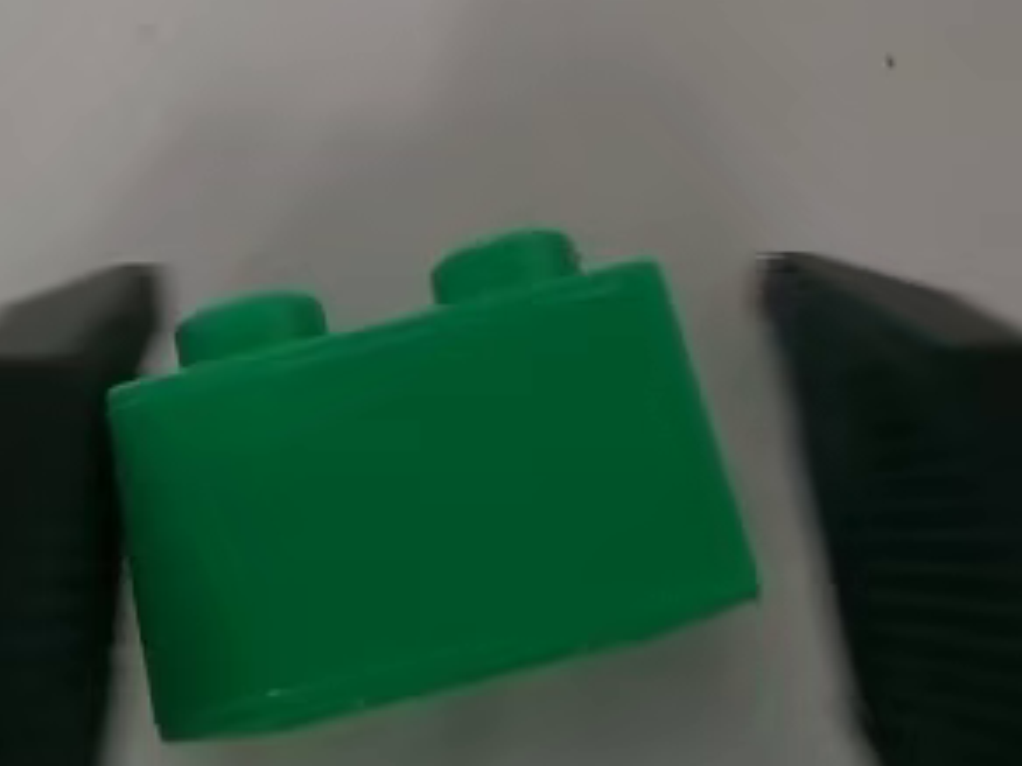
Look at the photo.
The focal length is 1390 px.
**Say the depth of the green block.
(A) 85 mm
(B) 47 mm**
A

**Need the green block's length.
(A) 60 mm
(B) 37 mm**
B

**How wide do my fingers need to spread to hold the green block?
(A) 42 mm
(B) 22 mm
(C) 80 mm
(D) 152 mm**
B

